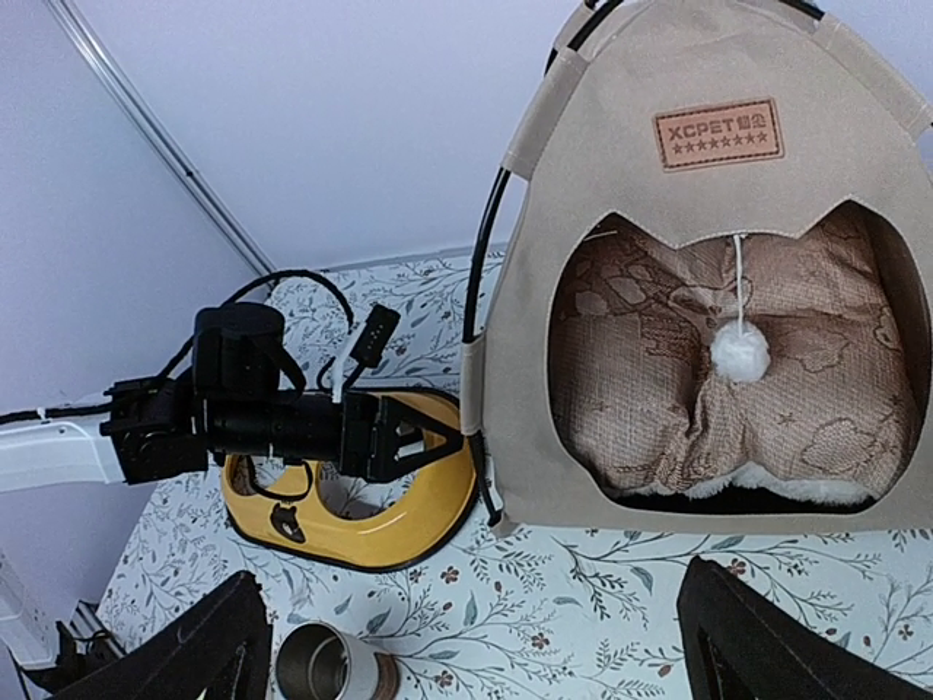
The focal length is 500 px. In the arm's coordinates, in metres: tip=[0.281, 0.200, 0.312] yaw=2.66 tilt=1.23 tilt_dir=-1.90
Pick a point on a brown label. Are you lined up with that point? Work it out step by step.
Brown label: pixel (717, 133)
Spot straight below the gripper: (639, 679)
Gap right in the picture ≈ 0.124 m
Gap up in the picture ≈ 0.194 m
Picture right, in the arm's axes = (cos(yaw), sin(yaw)) = (cos(2.66), sin(2.66)) = (-0.886, 0.463)
Picture up, in the arm's axes = (-sin(yaw), cos(yaw)) = (-0.463, -0.886)
Move = gap right * picture right + gap up * picture up = 0.124 * (-0.886, 0.463) + 0.194 * (-0.463, -0.886) = (-0.200, -0.114) m
Goal = tip + move = (0.281, 0.200) + (-0.200, -0.114) = (0.081, 0.086) m
Length of the move = sqrt((-0.200)^2 + (-0.114)^2) = 0.230 m
Lined up (within 0.02 m)? 0.230 >= 0.02, so no
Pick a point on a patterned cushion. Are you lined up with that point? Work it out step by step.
Patterned cushion: pixel (684, 410)
Spot straight below the gripper: (639, 679)
Gap right in the picture ≈ 0.073 m
Gap up in the picture ≈ 0.163 m
Picture right, in the arm's axes = (cos(yaw), sin(yaw)) = (cos(2.66), sin(2.66)) = (-0.886, 0.463)
Picture up, in the arm's axes = (-sin(yaw), cos(yaw)) = (-0.463, -0.886)
Move = gap right * picture right + gap up * picture up = 0.073 * (-0.886, 0.463) + 0.163 * (-0.463, -0.886) = (-0.140, -0.111) m
Goal = tip + move = (0.281, 0.200) + (-0.140, -0.111) = (0.141, 0.089) m
Length of the move = sqrt((-0.140)^2 + (-0.111)^2) = 0.179 m
Lined up (within 0.02 m)? 0.179 >= 0.02, so no
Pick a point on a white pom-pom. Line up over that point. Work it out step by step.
White pom-pom: pixel (741, 350)
Spot straight below the gripper: (639, 679)
Gap right in the picture ≈ 0.116 m
Gap up in the picture ≈ 0.164 m
Picture right, in the arm's axes = (cos(yaw), sin(yaw)) = (cos(2.66), sin(2.66)) = (-0.886, 0.463)
Picture up, in the arm's axes = (-sin(yaw), cos(yaw)) = (-0.463, -0.886)
Move = gap right * picture right + gap up * picture up = 0.116 * (-0.886, 0.463) + 0.164 * (-0.463, -0.886) = (-0.179, -0.092) m
Goal = tip + move = (0.281, 0.200) + (-0.179, -0.092) = (0.102, 0.108) m
Length of the move = sqrt((-0.179)^2 + (-0.092)^2) = 0.201 m
Already lined up (within 0.02 m)? 0.201 >= 0.02, so no
